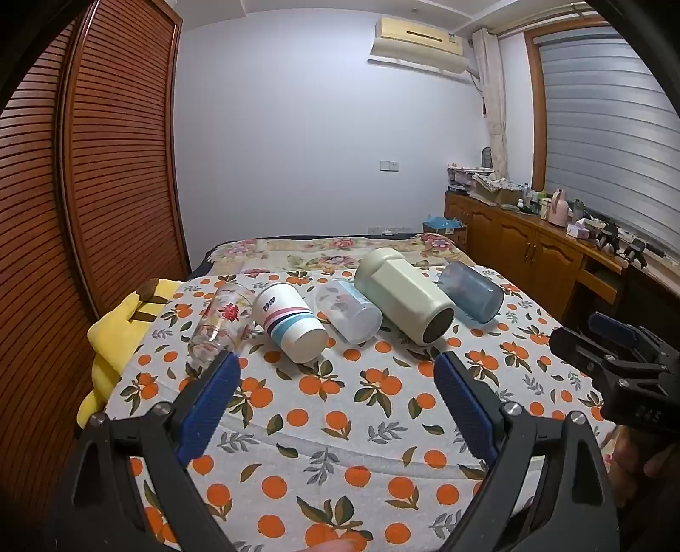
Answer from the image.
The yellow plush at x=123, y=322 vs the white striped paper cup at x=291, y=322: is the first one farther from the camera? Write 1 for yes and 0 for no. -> 1
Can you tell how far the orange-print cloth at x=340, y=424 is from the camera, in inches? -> Around 8.4 inches.
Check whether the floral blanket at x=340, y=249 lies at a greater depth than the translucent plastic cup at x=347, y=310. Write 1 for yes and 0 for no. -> 1
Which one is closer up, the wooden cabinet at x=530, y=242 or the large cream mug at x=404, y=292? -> The large cream mug.
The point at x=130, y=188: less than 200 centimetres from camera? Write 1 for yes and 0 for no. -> 1
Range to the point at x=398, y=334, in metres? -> Roughly 0.337 metres.
